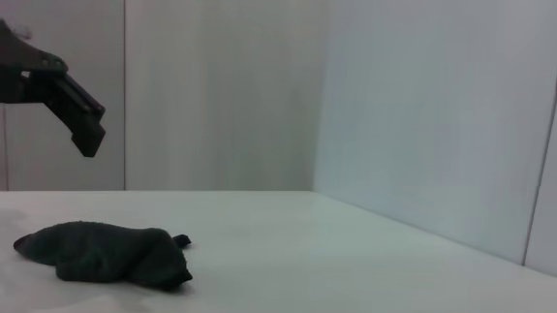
Looking at the picture, what's the actual width of the cloth at (93, 252)? Reply in plain English. About 1.7 inches across.
Please report the distance between the lens and the cloth at (93, 252). Reply in plain English. Roughly 16.4 inches from the viewpoint.
